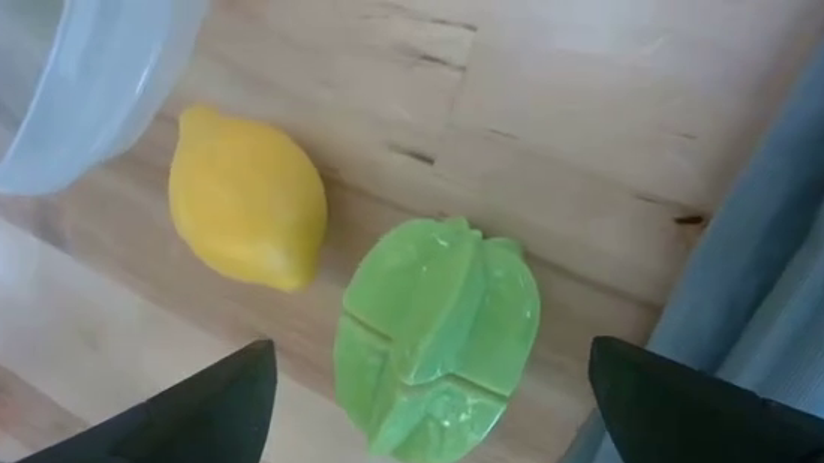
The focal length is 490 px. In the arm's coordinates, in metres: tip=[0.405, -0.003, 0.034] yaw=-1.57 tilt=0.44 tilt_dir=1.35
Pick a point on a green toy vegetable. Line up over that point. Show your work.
Green toy vegetable: at (441, 298)
Where the gripper would land: (438, 352)
Error right in the image ≈ -0.001 m
Error up in the image ≈ 0.011 m
Image right, in the arm's axes = (cos(yaw), sin(yaw)) = (cos(-1.57), sin(-1.57)) = (0.001, -1.000)
Image up, in the arm's axes = (-sin(yaw), cos(yaw)) = (1.000, 0.001)
Move = error right × image right + error up × image up = -0.001 × (0.001, -1.000) + 0.011 × (1.000, 0.001) = (0.011, 0.001) m
Goal = tip + move = (0.405, -0.003) + (0.011, 0.001) = (0.416, -0.002) m
Distance to move = √(0.011² + 0.001²) = 0.011 m
Lined up to begin with (within 0.02 m)? 0.011 < 0.02, so yes
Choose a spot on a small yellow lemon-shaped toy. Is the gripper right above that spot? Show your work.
Small yellow lemon-shaped toy: at (247, 201)
Where the gripper would land: (438, 352)
Error right in the image ≈ -0.056 m
Error up in the image ≈ 0.030 m
Image right, in the arm's axes = (cos(yaw), sin(yaw)) = (cos(-1.57), sin(-1.57)) = (0.001, -1.000)
Image up, in the arm's axes = (-sin(yaw), cos(yaw)) = (1.000, 0.001)
Move = error right × image right + error up × image up = -0.056 × (0.001, -1.000) + 0.030 × (1.000, 0.001) = (0.030, 0.056) m
Goal = tip + move = (0.405, -0.003) + (0.030, 0.056) = (0.435, 0.053) m
Distance to move = √(0.030² + 0.056²) = 0.064 m
Lined up (within 0.02 m)? 0.064 ≥ 0.02, so no
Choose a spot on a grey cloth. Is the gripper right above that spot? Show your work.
Grey cloth: at (764, 315)
Where the gripper would land: (438, 352)
Error right in the image ≈ 0.066 m
Error up in the image ≈ 0.009 m
Image right, in the arm's axes = (cos(yaw), sin(yaw)) = (cos(-1.57), sin(-1.57)) = (0.001, -1.000)
Image up, in the arm's axes = (-sin(yaw), cos(yaw)) = (1.000, 0.001)
Move = error right × image right + error up × image up = 0.066 × (0.001, -1.000) + 0.009 × (1.000, 0.001) = (0.009, -0.066) m
Goal = tip + move = (0.405, -0.003) + (0.009, -0.066) = (0.414, -0.069) m
Distance to move = √(0.009² + (-0.066)²) = 0.067 m
Lined up (within 0.02 m)? 0.067 ≥ 0.02, so no
